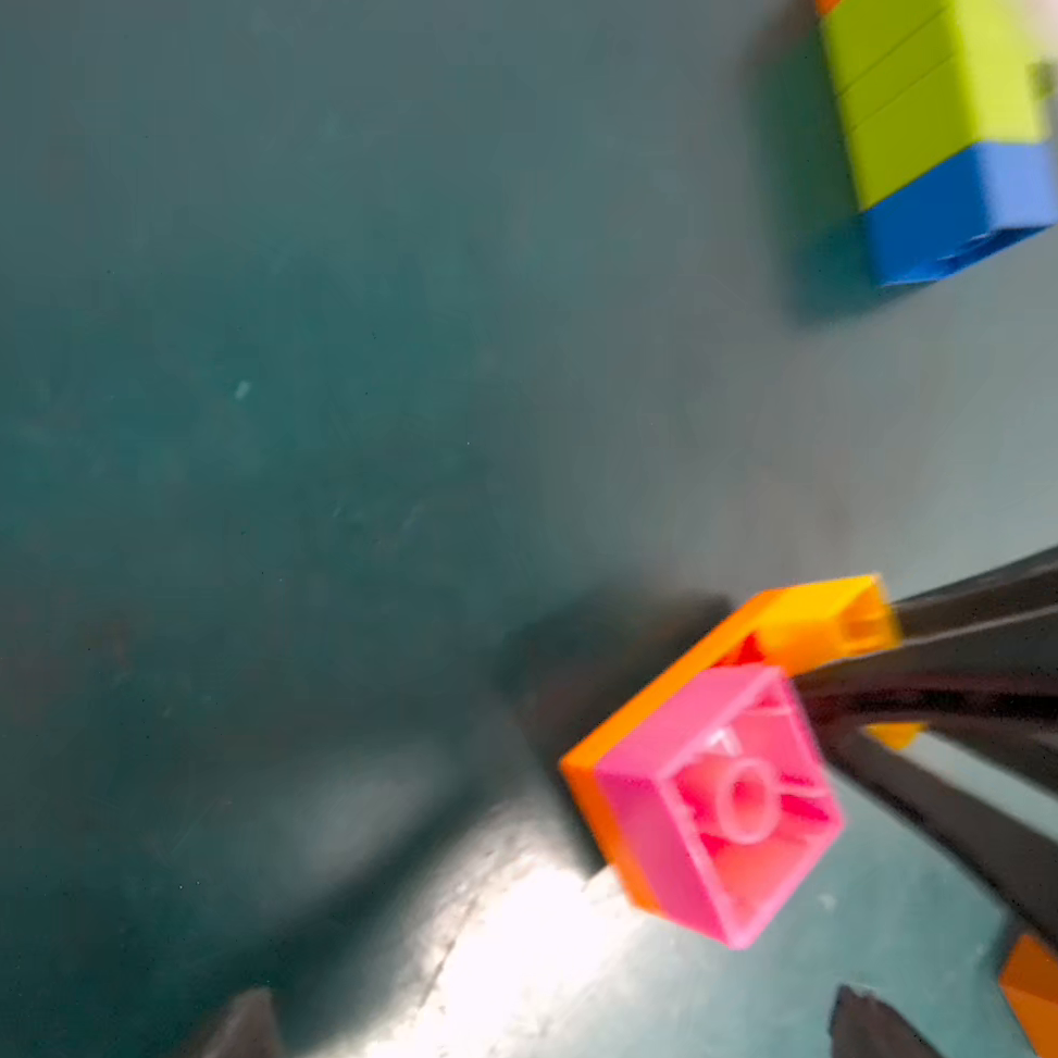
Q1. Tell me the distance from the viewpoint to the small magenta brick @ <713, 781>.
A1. 12.2 centimetres

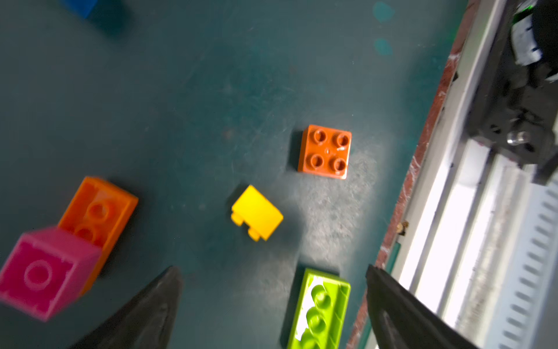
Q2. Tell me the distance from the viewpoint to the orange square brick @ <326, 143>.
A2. 13.5 centimetres

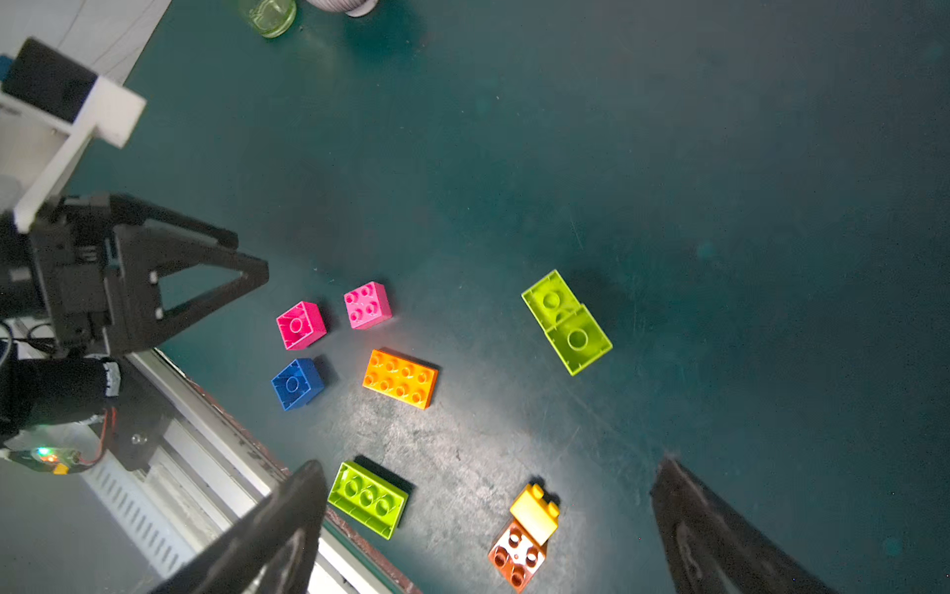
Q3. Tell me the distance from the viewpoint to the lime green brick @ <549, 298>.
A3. 24.8 centimetres

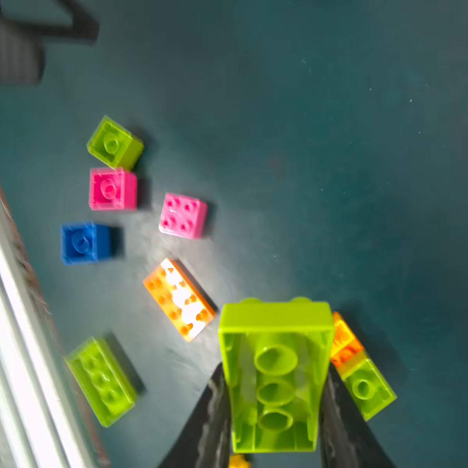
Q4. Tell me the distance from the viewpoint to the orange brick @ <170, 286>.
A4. 23.9 centimetres

